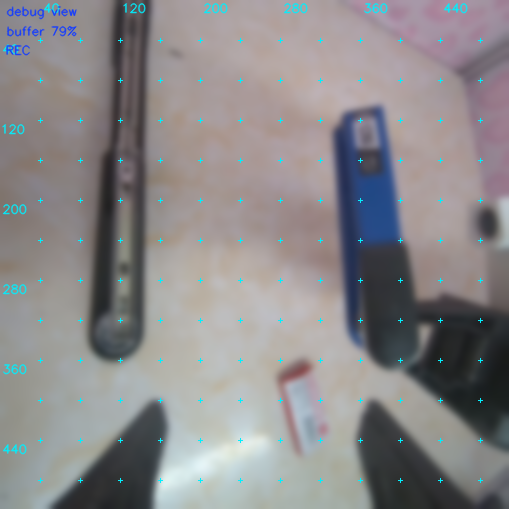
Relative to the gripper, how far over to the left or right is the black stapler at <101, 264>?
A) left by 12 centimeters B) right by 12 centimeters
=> A) left by 12 centimeters
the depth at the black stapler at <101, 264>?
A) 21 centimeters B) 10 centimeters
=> A) 21 centimeters
